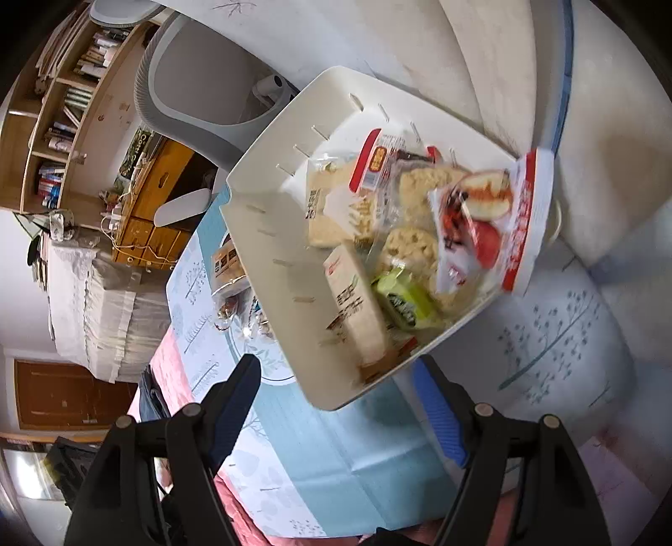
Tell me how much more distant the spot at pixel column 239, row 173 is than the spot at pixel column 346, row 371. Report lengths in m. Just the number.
0.063

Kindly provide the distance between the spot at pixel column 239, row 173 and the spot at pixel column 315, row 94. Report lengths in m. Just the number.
0.151

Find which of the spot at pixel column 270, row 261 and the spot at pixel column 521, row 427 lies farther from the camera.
spot at pixel column 270, row 261

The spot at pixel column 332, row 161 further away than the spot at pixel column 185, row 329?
no

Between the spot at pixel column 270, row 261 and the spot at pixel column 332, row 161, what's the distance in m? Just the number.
0.144

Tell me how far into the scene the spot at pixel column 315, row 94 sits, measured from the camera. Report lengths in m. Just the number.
0.265

